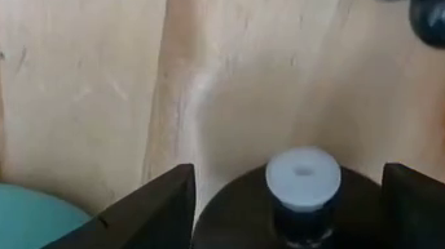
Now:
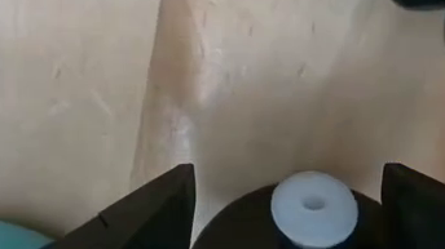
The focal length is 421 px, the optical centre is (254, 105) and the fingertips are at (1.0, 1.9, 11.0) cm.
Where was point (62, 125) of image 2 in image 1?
[84, 109]
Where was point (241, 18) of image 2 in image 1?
[237, 11]
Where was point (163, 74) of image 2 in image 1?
[170, 62]
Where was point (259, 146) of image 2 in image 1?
[258, 125]
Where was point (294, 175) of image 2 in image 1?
[289, 149]
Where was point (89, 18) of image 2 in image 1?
[106, 15]
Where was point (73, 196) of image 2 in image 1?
[93, 172]
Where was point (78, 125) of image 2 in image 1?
[97, 109]
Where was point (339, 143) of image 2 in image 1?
[332, 122]
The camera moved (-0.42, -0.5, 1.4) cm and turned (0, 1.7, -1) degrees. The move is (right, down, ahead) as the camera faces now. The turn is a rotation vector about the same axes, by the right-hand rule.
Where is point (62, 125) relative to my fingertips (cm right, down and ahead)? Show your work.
Match in image 1: (84, 109)
Lens distortion: small
With the camera's turn undone = (84, 109) rotated by (0, -1.7, 1) degrees = (69, 106)
Disparity in y = 106 − 125 = -19 px
Pixels from centre = 106 − 105 = 1 px
Depth = (focal length × move down − pixels from centre × move ahead) ÷ disparity = (421 × (-0.5) − 1 × 1.4) ÷ (-19) = (-210.5 − 1.4) ÷ (-19) = -211.9 ÷ (-19) = 11.2 cm
Right of the camera = (x − centre x) × depth ÷ focal length = (62 − 254) × 11.2 ÷ 421 = -5.1 cm
Down from the camera = (y − centre y) × depth ÷ focal length = (125 − 105) × 11.2 ÷ 421 = 0.5 cm
From the fingertips = (right, down, depth) − fingertips = (-5.1, 0.5, 11.2) − (1.0, 1.9, 11.0) = (-6.1, -1.4, 0.2) cm
Would the fingertips close on that exact spot? no
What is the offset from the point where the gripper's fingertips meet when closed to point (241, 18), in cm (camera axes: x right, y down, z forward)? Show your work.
Match in image 1: (237, 11)
Lens distortion: small
With the camera's turn undone = (237, 11) rotated by (0, -1.7, 1) degrees = (226, 10)
Disparity in x = 226 − 241 = -15 px
Pixels from centre = 226 − 254 = -28 px
Depth = (focal length × move right − pixels from centre × move ahead) ÷ disparity = (421 × (-0.42) − (-28) × 1.4) ÷ (-15) = (-176.82 − (-39.2)) ÷ (-15) = -137.62 ÷ (-15) = 9.2 cm
Right of the camera = (x − centre x) × depth ÷ focal length = (241 − 254) × 9.2 ÷ 421 = -0.3 cm
Down from the camera = (y − centre y) × depth ÷ focal length = (18 − 105) × 9.2 ÷ 421 = -1.9 cm
From the fingertips = (right, down, depth) − fingertips = (-0.3, -1.9, 9.2) − (1.0, 1.9, 11.0) = (-1.3, -3.8, -1.8) cm
Would the fingertips close on that exact spot? no
